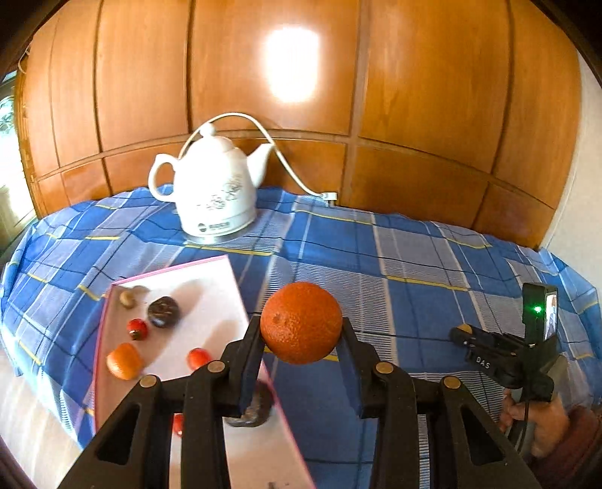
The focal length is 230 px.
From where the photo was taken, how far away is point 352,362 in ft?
0.257

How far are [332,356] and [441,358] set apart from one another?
0.145 m

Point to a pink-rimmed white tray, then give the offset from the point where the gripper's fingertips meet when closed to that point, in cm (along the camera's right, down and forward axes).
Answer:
[211,275], offset (-12.5, -1.6, 18.2)

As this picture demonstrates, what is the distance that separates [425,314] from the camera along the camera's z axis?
11.36 inches

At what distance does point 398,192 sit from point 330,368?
1.446ft

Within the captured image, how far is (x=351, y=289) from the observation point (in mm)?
317

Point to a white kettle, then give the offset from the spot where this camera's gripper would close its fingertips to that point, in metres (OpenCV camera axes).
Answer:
[215, 188], offset (-0.130, -0.149, 0.198)

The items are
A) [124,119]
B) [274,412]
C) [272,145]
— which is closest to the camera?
[274,412]

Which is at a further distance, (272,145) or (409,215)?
(409,215)

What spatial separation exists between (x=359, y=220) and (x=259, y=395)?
395mm

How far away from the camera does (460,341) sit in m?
0.232

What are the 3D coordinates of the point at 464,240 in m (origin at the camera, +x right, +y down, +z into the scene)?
(0.399, -0.051, 0.453)

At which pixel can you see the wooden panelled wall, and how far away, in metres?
(414, 94), 0.344 metres

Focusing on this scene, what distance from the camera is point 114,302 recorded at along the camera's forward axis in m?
0.244

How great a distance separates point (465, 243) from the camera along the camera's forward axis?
445 mm

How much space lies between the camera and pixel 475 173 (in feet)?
1.375

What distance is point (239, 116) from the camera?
427mm

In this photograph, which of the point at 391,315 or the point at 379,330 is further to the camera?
the point at 391,315

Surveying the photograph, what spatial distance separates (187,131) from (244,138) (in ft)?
0.511

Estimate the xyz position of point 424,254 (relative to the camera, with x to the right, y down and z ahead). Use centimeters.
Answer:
(24.1, -1.4, 39.7)
